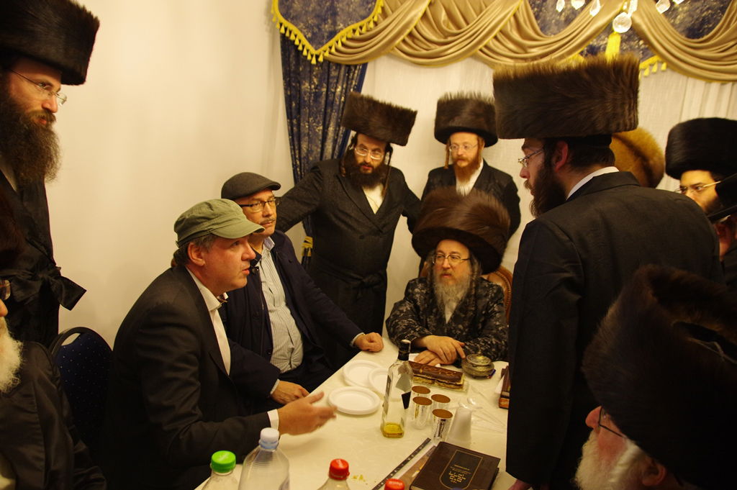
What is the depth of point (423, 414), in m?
1.517
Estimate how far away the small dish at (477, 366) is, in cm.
197.2
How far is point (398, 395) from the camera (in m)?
1.435
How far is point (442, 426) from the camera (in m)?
1.460
